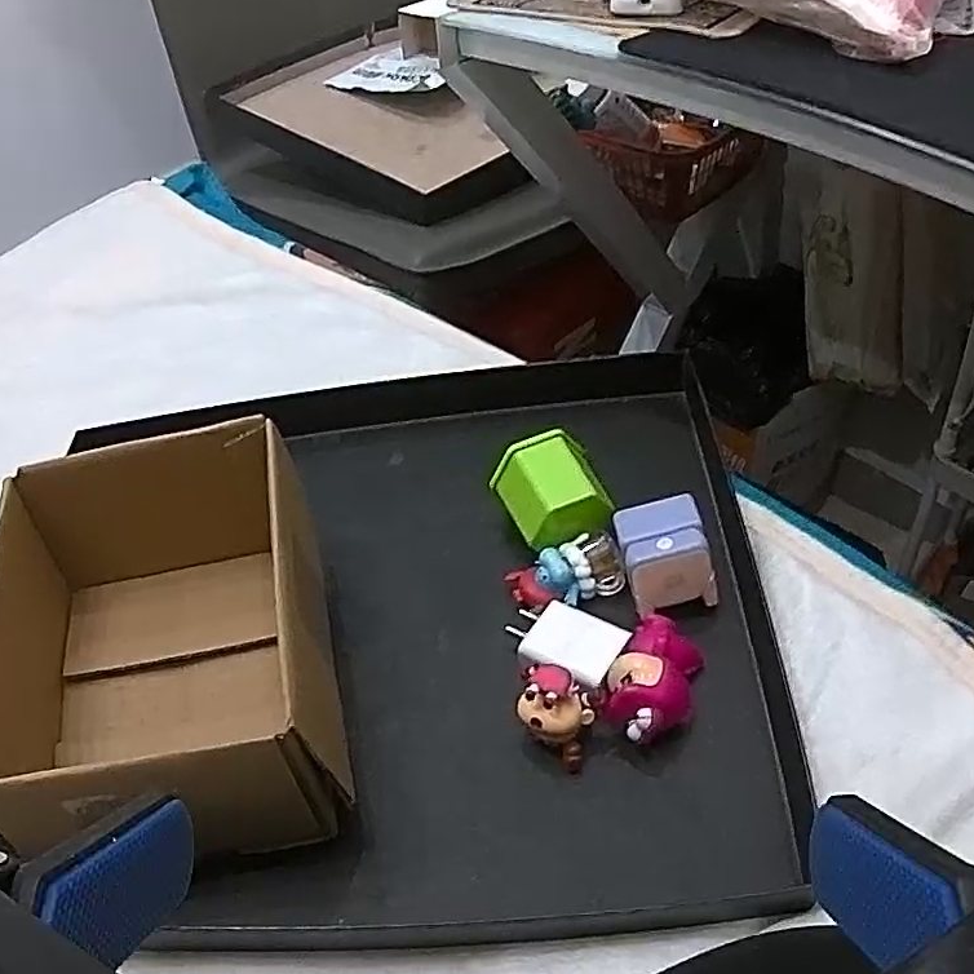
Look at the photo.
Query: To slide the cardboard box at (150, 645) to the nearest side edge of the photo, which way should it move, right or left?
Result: left
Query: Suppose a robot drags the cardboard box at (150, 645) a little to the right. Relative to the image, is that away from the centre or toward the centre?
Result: toward the centre
